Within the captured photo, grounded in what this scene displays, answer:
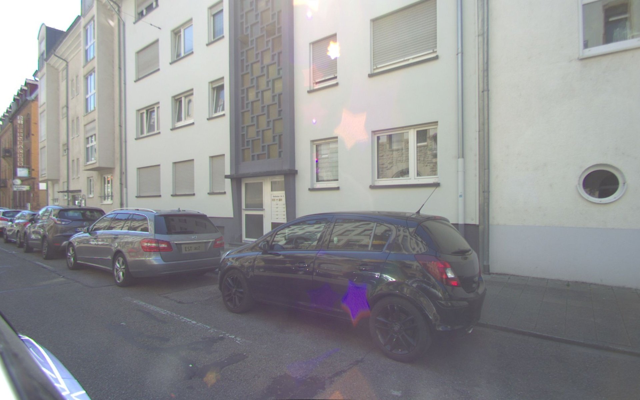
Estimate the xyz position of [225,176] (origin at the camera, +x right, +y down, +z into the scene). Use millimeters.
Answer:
(-3248, -805, 12058)

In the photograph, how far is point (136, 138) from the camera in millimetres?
16491

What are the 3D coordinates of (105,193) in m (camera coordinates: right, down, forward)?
(-12.35, -0.30, 19.63)

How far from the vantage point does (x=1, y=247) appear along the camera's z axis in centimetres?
1350

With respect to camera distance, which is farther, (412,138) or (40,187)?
(40,187)

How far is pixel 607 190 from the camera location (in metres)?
6.68

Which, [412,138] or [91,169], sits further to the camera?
[91,169]

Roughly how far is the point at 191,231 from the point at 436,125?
5738mm

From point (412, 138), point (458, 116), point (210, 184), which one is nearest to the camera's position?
point (458, 116)

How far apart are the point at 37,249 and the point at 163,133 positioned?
21.6 ft

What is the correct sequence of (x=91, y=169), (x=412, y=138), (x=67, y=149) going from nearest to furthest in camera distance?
(x=412, y=138), (x=91, y=169), (x=67, y=149)

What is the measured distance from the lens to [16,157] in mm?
38999

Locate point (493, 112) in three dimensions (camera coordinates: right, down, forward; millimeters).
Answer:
(3635, -1709, 6785)

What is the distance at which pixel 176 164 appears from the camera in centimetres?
1435

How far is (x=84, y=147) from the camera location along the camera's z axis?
755 inches

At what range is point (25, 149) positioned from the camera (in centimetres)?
3545

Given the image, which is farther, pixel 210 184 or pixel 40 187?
pixel 40 187

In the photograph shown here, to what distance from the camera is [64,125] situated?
82.0 feet

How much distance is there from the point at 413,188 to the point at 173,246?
5309mm

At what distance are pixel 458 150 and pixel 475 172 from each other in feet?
1.90

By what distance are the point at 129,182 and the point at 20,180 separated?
102 feet

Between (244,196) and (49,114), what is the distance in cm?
2349

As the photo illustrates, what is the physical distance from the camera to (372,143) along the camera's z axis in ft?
27.8
